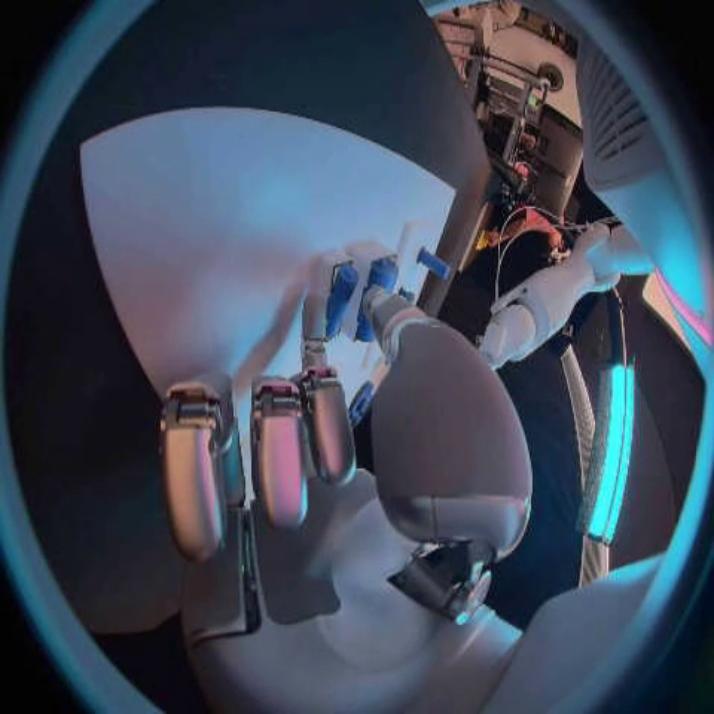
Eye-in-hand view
Comparing how far the spot at pixel (241, 174) and the spot at pixel (423, 258) are from the camera, the farther is the spot at pixel (423, 258).
The depth of the spot at pixel (368, 268) minus the depth of the spot at pixel (323, 152) comes out to 0.058 metres.
In this image, the depth of the spot at pixel (359, 405) is roughly 0.367 metres.
